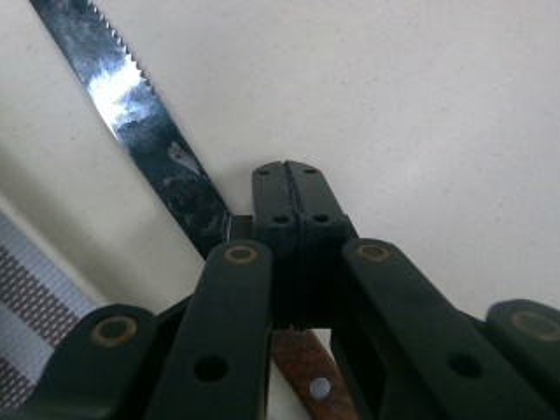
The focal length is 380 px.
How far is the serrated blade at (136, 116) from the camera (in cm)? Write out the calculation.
True size ≈ 1.5 cm
Edge pixels: (113, 131), (160, 101)
Size in the image = √((160 − 113)² + (131 − 101)²) = 56 px
Distance from the camera = focal length × true size ÷ size in the image = 380 × 1.5 ÷ 56 = 10.2 cm
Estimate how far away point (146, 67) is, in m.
0.104
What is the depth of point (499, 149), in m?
0.118
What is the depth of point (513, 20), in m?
0.115
